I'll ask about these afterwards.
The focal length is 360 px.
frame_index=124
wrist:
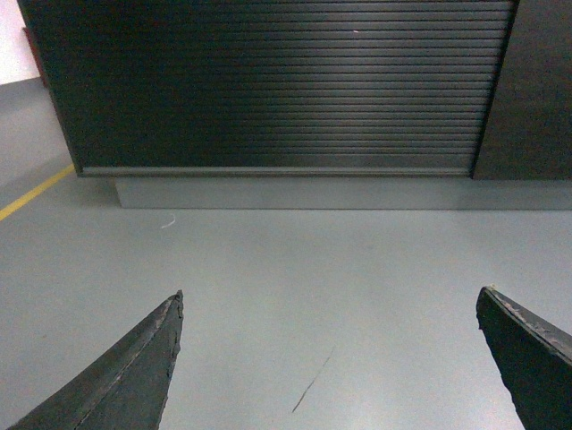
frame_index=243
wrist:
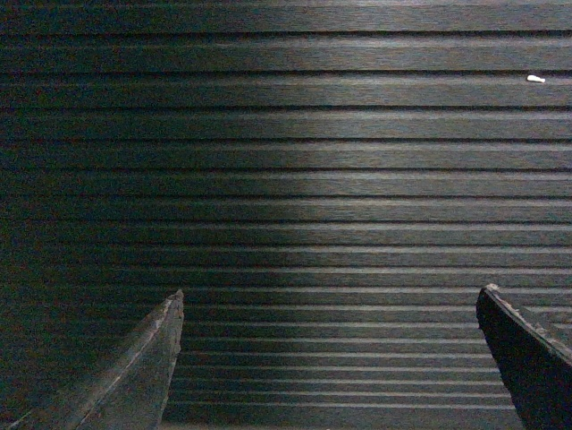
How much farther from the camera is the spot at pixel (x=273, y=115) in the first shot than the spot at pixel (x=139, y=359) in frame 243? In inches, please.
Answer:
40.7 inches
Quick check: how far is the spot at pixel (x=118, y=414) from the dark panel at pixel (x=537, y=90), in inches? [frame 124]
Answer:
around 49.6 inches
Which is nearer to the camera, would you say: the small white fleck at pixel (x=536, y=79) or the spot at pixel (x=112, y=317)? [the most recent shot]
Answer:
the small white fleck at pixel (x=536, y=79)
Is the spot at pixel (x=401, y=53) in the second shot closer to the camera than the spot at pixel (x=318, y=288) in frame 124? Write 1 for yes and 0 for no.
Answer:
1
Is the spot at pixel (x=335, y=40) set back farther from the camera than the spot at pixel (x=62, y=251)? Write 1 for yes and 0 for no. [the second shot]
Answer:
0
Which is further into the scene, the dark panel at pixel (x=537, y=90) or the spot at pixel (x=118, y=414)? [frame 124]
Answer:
the dark panel at pixel (x=537, y=90)
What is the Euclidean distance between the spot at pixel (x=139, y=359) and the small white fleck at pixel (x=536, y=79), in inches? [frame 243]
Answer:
around 11.0 inches
